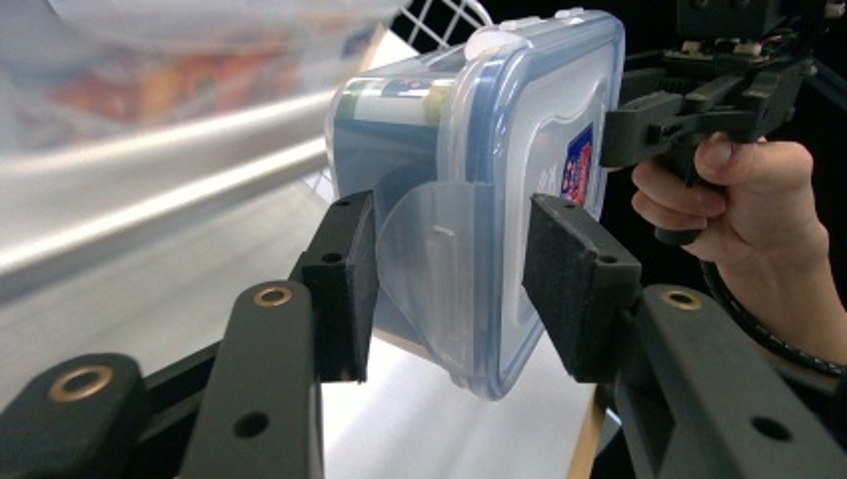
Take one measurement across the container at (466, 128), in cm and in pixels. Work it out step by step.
Physical size ≈ 9.7 cm
Edges: (435, 362), (485, 28)
Size in the image = √((485 − 435)² + (362 − 28)²) = 338 px
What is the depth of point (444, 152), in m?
0.104
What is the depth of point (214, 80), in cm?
15.0
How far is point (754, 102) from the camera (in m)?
0.179
